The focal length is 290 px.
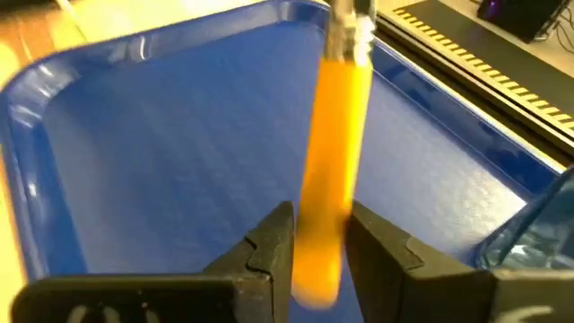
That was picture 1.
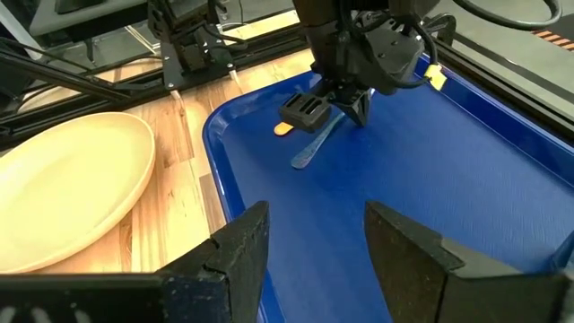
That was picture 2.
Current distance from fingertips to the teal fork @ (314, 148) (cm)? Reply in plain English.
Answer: The distance separating the teal fork @ (314, 148) from the fingertips is 26.7cm.
